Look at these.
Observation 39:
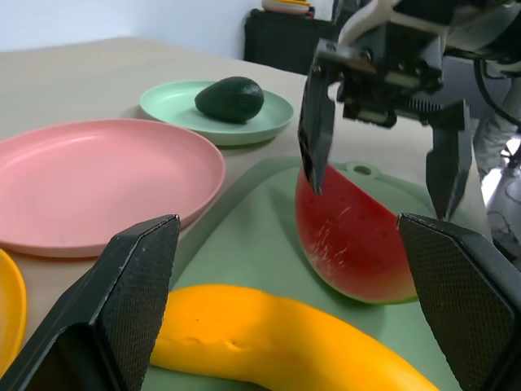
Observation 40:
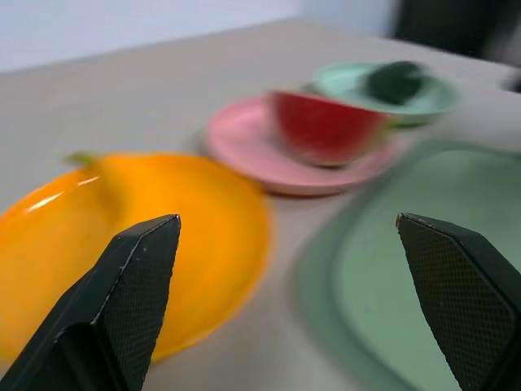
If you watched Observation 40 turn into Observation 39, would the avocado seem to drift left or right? Left
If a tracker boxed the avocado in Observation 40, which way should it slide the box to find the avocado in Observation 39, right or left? Left
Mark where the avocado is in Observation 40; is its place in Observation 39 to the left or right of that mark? Left
